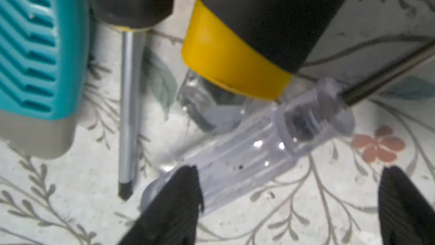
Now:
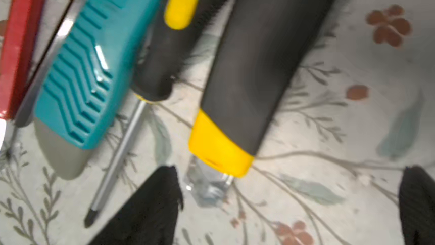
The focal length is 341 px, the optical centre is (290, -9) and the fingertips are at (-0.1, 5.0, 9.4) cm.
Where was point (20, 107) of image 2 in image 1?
out of view
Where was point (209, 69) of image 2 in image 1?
out of view
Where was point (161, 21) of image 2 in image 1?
out of view
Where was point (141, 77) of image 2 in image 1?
out of view
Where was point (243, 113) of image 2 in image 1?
[274, 5]
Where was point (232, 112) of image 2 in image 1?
[255, 5]
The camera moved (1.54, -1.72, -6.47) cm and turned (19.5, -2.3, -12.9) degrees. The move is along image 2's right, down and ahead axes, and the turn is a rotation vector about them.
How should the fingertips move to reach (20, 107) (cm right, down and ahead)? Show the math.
In image 1: out of view, so can't triangulate
Depth ≈ 15.8 cm
Right of the camera ≈ -12.5 cm
Down from the camera ≈ 5.0 cm
From the fingertips = (right, down, depth) - fingertips = (-12.5, 5.0, 15.8) - (-0.1, 5.0, 9.4) = (-12.4, 0.0, 6.4) cm
Is that point where the fingertips would close? no
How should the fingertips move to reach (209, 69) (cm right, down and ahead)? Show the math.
In image 1: out of view, so can't triangulate
Depth ≈ 13.8 cm
Right of the camera ≈ -3.3 cm
Down from the camera ≈ 2.9 cm
From the fingertips = (right, down, depth) - fingertips = (-3.3, 2.9, 13.8) - (-0.1, 5.0, 9.4) = (-3.2, -2.1, 4.4) cm
Is that point where the fingertips would close? no
